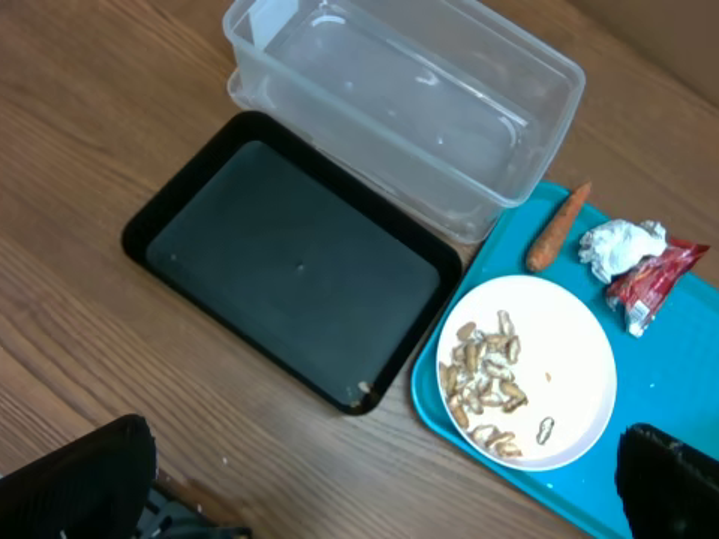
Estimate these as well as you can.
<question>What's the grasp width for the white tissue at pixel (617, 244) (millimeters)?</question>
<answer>Somewhere near 53 millimeters.</answer>
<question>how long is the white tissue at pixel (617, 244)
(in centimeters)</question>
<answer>I make the white tissue at pixel (617, 244) about 8.9 centimeters.</answer>
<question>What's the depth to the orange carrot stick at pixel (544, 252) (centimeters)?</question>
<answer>The camera is 50.5 centimeters from the orange carrot stick at pixel (544, 252).</answer>
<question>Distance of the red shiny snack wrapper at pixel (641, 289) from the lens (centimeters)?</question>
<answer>Maybe 51.4 centimeters.</answer>
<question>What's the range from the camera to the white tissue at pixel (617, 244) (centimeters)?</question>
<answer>The camera is 51.1 centimeters from the white tissue at pixel (617, 244).</answer>
